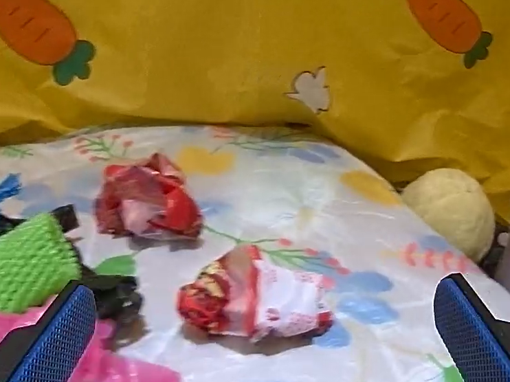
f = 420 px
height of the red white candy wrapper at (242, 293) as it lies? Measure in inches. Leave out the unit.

1.5

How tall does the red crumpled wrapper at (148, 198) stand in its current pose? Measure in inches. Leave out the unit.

2.2

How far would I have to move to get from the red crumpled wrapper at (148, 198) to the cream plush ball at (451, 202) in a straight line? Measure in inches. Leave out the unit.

14.0

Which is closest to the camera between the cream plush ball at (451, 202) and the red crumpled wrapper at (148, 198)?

red crumpled wrapper

